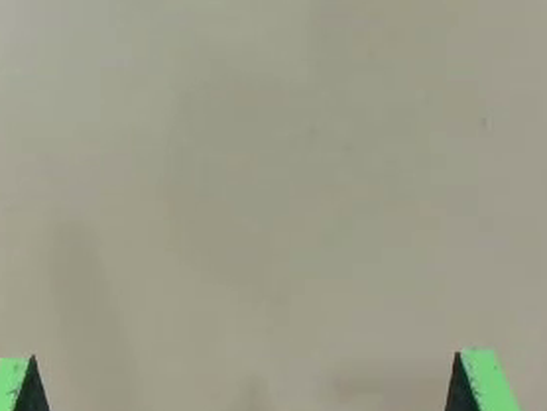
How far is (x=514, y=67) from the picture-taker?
0.458 m

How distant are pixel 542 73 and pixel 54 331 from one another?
0.365m

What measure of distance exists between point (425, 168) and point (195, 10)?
200 mm

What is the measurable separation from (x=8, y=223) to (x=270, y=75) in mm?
207

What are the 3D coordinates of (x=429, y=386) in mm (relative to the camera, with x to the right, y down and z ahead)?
(92, 107, 408)

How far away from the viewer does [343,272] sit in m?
0.435

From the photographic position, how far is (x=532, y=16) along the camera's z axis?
46.6 centimetres

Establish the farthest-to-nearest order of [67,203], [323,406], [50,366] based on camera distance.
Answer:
[67,203] → [50,366] → [323,406]

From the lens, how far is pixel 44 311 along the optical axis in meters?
0.452

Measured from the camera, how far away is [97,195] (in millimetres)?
470

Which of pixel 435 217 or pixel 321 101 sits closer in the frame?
pixel 435 217

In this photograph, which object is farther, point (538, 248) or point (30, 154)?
point (30, 154)

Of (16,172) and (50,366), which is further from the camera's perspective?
(16,172)

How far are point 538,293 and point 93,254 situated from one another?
28.2 centimetres

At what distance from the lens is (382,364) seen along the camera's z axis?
0.416 m

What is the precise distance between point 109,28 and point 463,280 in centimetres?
30.5

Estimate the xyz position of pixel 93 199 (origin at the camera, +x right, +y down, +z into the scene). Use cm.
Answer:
(-12.0, -0.3, 47.0)

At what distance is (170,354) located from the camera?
433 mm

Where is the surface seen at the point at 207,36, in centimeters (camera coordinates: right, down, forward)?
(-4.6, -11.9, 49.4)

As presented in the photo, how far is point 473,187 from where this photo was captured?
1.439 feet

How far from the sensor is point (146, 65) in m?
0.493

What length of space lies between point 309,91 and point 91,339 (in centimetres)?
21.6

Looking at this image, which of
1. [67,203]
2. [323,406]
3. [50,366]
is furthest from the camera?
[67,203]
